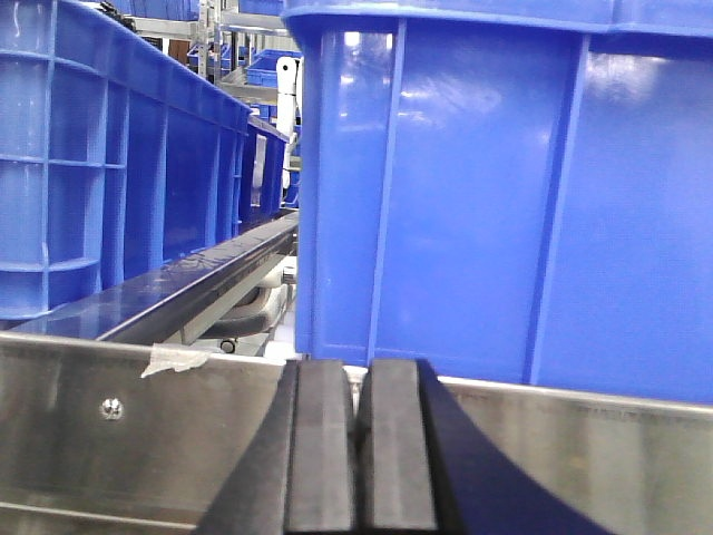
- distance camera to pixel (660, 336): 0.23m.
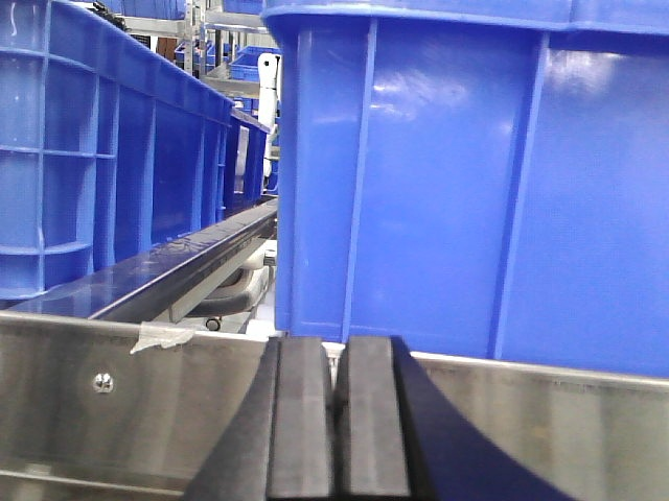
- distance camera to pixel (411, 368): 0.10m.
